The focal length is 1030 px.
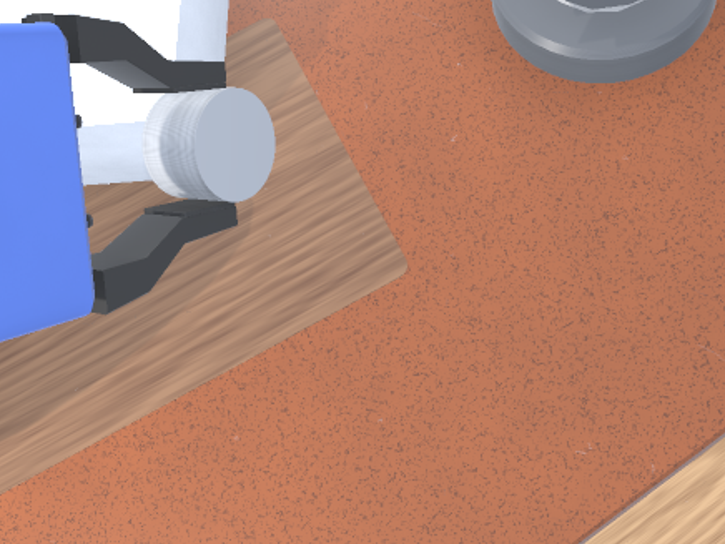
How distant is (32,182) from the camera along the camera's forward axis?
1.092 feet

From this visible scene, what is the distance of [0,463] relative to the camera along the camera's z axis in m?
0.60

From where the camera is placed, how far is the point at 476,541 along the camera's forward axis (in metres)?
0.53

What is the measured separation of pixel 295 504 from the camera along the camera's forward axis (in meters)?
0.56

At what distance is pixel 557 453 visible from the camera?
53.5cm

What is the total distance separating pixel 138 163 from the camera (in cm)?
61.7

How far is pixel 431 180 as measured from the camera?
0.60 m

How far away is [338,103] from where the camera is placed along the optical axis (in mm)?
630

